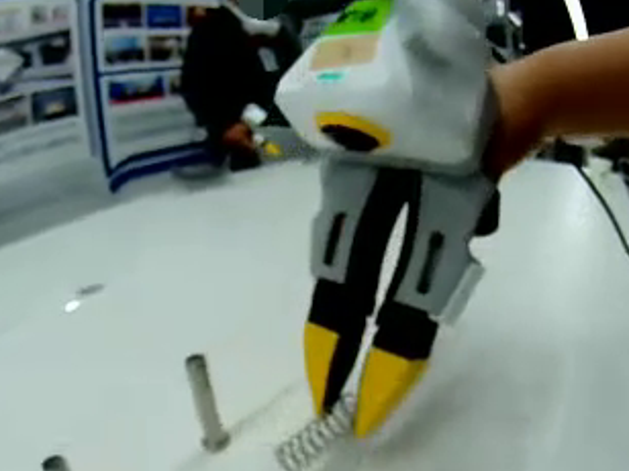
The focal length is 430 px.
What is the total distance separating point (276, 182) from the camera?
3.610 ft

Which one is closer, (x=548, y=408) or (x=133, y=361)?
(x=548, y=408)

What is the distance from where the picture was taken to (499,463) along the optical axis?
0.190 metres

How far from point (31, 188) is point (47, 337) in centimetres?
75.8

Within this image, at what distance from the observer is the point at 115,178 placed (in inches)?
85.36

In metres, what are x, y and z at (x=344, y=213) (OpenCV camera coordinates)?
(0.014, -0.011, 0.204)

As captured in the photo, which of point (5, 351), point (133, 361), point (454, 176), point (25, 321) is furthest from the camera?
point (25, 321)

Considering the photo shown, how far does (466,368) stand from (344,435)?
0.355ft

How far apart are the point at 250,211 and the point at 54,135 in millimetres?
1637

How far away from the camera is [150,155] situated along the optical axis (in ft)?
7.615

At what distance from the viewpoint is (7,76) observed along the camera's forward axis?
1593 millimetres

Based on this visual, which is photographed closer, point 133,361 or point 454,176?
point 454,176

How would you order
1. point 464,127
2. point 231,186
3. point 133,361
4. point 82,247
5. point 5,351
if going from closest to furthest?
point 464,127 → point 133,361 → point 5,351 → point 82,247 → point 231,186

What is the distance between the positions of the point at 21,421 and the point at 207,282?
0.256 meters

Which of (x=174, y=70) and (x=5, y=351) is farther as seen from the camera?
(x=174, y=70)

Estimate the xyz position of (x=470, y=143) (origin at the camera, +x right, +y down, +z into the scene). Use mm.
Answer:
(57, -36, 151)

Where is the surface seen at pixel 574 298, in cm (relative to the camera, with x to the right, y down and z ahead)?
(25.9, 5.1, 37.3)

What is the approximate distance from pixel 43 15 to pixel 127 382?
2.228 metres

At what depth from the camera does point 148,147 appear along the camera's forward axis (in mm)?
2303

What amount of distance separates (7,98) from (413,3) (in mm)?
2190

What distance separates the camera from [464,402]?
24.2 centimetres

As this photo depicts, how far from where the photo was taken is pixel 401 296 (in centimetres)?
18.0

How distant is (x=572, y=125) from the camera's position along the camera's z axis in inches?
7.77
